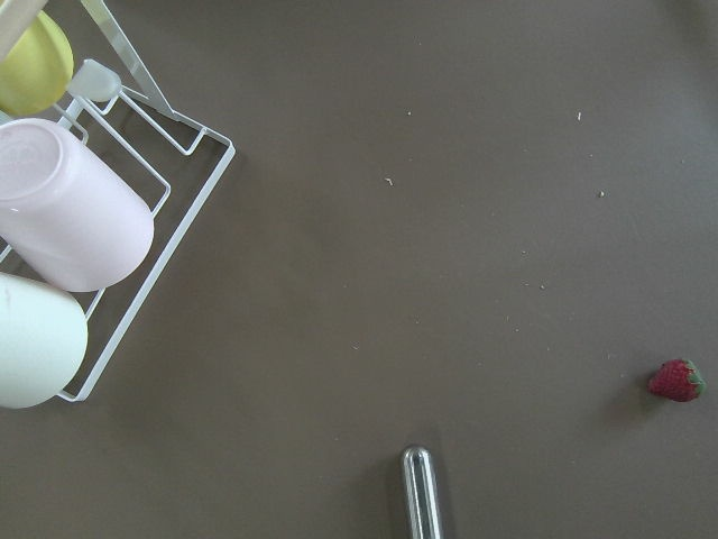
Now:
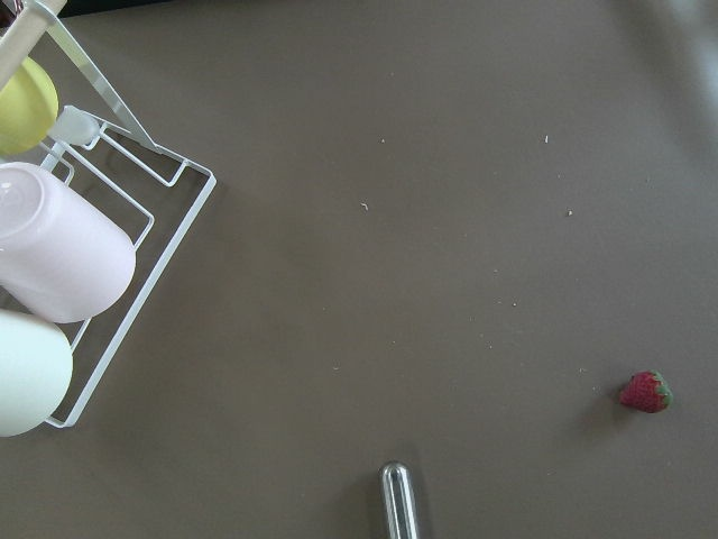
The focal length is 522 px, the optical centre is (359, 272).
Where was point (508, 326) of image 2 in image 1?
[536, 309]
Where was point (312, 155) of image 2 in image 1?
[335, 126]
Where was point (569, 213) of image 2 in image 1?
[601, 195]
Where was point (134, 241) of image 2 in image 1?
[151, 210]
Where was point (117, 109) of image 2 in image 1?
[134, 70]
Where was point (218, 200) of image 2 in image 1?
[236, 171]
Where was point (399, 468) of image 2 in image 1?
[421, 452]
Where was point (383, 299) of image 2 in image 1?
[406, 278]
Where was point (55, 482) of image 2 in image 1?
[66, 457]
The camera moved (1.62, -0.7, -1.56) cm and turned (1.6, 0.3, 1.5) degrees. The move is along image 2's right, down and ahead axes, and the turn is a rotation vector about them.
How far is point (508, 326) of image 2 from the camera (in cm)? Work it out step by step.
Match in image 1: (536, 309)
Lens distortion: small
Without the rotation = (536, 309) rotated by (-1.6, -0.3, -1.5) degrees = (534, 319)
Disparity in x = 534 - 508 = 26 px
Pixels from centre = 534 - 359 = 175 px
Depth = (focal length * move right - pixels from centre * move ahead) / disparity = (522 * 1.62 - 175 * (-1.56)) / 26 = (845.64 - (-273)) / 26 = 1118.64 / 26 = 43.0 cm
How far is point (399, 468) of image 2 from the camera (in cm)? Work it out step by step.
Match in image 1: (421, 452)
Lens distortion: small
Without the rotation = (421, 452) rotated by (-1.6, -0.3, -1.5) degrees = (424, 467)
Disparity in x = 424 - 399 = 25 px
Pixels from centre = 424 - 359 = 65 px
Depth = (focal length * move right - pixels from centre * move ahead) / disparity = (522 * 1.62 - 65 * (-1.56)) / 25 = (845.64 - (-101.4)) / 25 = 947.04 / 25 = 37.9 cm
